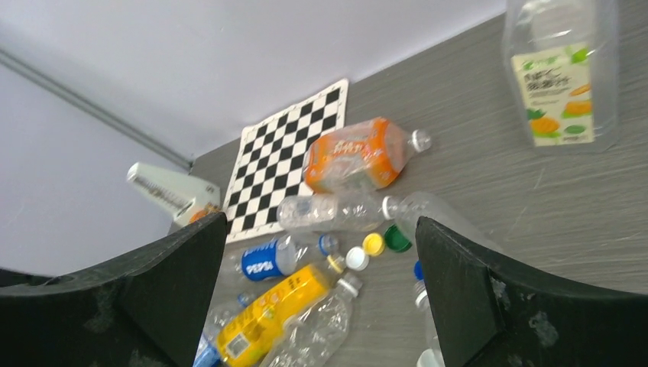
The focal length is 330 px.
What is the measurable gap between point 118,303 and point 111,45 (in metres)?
0.83

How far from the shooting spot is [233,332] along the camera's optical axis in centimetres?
45.6

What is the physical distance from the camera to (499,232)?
14.71 inches

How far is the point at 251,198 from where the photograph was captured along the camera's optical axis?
720mm

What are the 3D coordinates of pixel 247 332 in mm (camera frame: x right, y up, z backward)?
(-106, -202, -448)

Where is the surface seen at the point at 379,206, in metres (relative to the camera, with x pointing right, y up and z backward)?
(0.071, -0.030, -0.441)

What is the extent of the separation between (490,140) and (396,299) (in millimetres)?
240

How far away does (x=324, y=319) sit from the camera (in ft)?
1.36

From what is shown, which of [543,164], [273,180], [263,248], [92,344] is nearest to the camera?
[92,344]

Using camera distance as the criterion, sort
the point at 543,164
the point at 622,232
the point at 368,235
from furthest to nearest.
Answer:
the point at 368,235 → the point at 543,164 → the point at 622,232

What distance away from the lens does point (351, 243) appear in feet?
1.59

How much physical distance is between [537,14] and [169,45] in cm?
68.3

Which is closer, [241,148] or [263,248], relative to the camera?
[263,248]

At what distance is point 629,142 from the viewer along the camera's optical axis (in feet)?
1.11

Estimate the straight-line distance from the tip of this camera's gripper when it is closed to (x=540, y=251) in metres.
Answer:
0.30

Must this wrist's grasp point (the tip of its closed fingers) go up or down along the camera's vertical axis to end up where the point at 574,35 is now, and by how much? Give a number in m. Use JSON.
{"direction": "up", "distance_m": 0.132}

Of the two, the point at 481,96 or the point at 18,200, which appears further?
the point at 18,200

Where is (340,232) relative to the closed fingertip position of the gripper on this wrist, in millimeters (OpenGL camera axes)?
(25, -57, -357)

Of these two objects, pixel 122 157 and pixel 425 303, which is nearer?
pixel 425 303

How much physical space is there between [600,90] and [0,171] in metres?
1.03

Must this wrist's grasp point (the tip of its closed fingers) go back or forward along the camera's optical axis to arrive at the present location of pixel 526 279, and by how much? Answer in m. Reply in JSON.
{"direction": "back", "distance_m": 0.074}

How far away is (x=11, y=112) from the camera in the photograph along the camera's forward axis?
743 millimetres

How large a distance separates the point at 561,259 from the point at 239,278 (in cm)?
46.2

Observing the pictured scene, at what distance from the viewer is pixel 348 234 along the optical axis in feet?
1.64

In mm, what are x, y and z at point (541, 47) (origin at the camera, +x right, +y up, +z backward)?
(176, 112, -267)

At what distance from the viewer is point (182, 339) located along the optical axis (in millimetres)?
106

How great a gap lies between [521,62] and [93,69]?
893 mm
